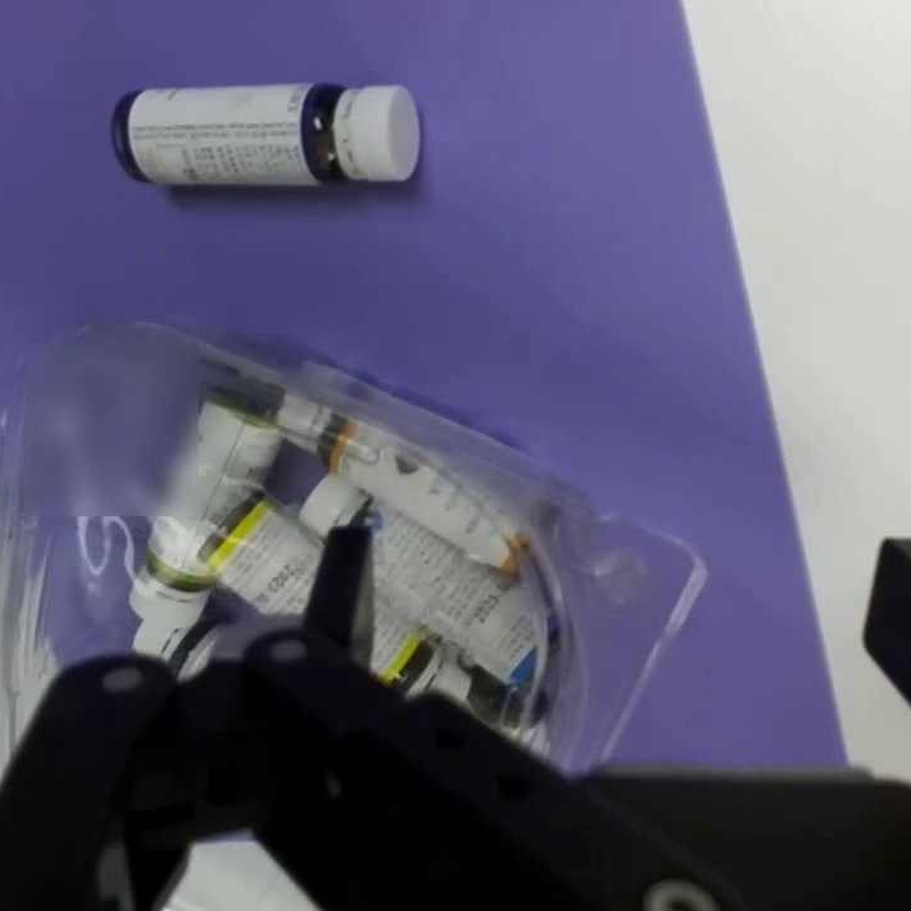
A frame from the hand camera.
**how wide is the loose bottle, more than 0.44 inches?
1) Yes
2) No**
1

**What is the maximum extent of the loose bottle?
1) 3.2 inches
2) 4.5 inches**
1

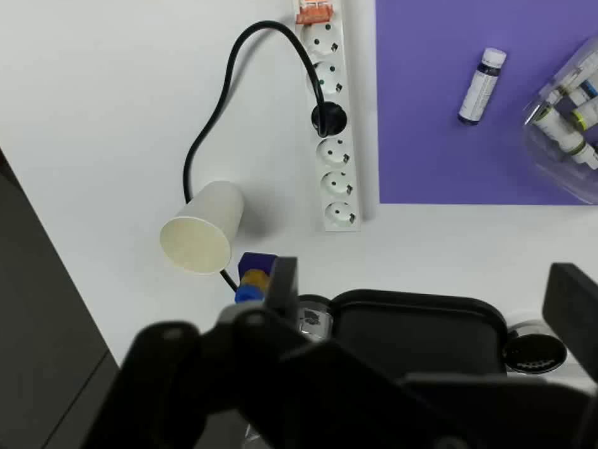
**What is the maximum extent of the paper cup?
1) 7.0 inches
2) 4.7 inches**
2

